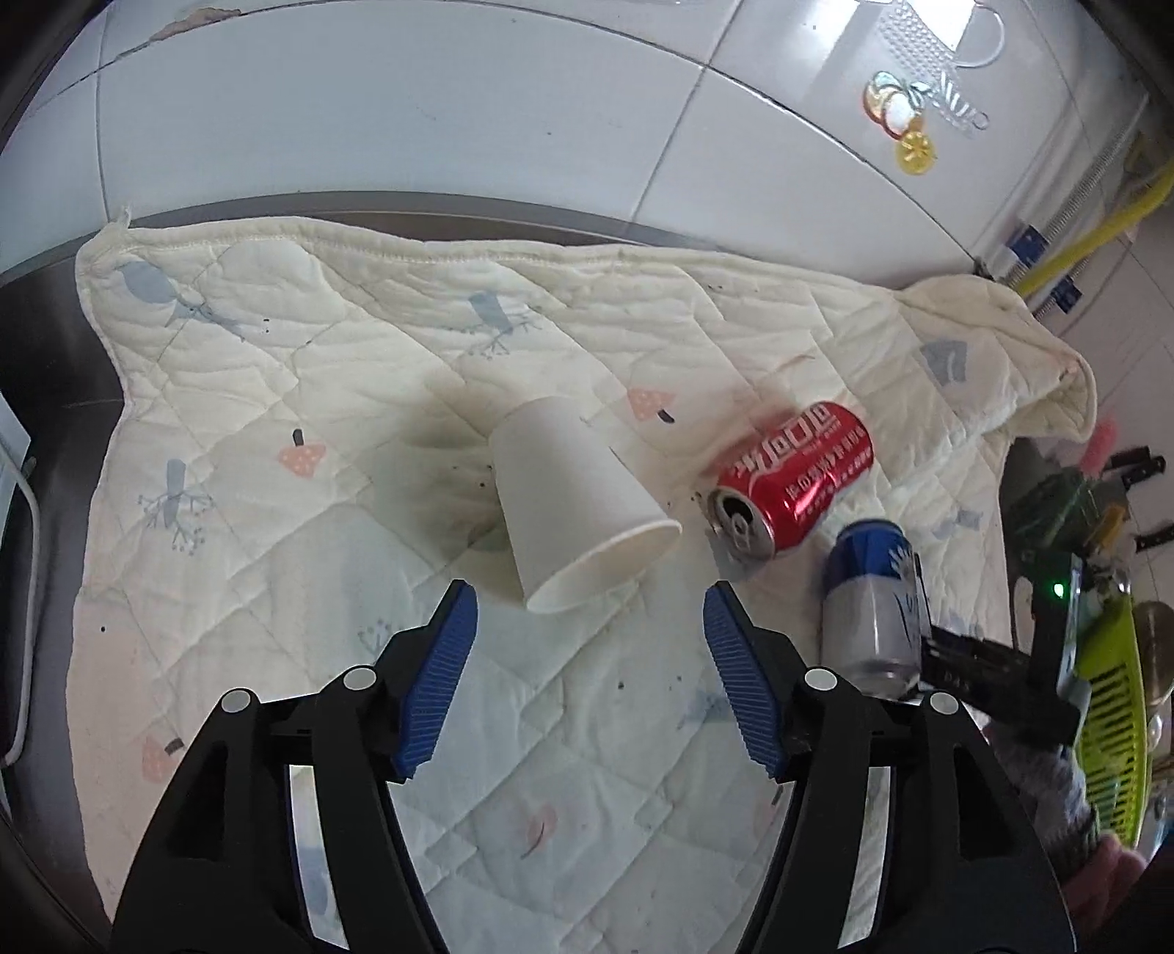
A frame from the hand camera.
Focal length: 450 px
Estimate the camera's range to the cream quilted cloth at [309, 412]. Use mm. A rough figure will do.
214 millimeters.
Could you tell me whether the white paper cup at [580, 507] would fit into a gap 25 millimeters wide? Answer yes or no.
No.
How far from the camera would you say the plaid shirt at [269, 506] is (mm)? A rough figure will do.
Not found.
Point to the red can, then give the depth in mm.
[797, 470], 232 millimeters
